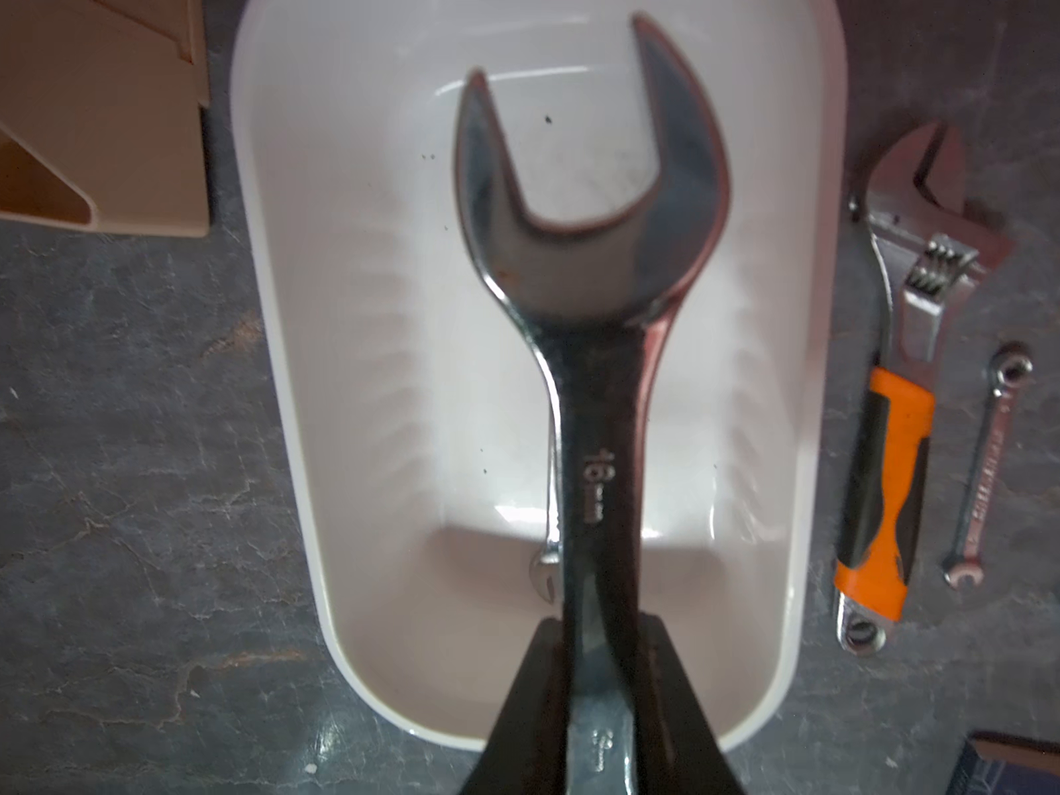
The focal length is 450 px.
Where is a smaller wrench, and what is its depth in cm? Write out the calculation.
Pixel: (1013, 362)
Edge pixels: (958, 587), (1016, 342)
Span in pixels = √((1016 - 958)² + (587 - 342)²) = 252 px
Actual span ≈ 10.3 cm
Depth = focal length · actual span / span in pixels = 450 · 10.3 / 252 = 18.4 cm
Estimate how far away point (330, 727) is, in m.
0.260
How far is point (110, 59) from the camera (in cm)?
15.4
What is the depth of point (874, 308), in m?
0.178
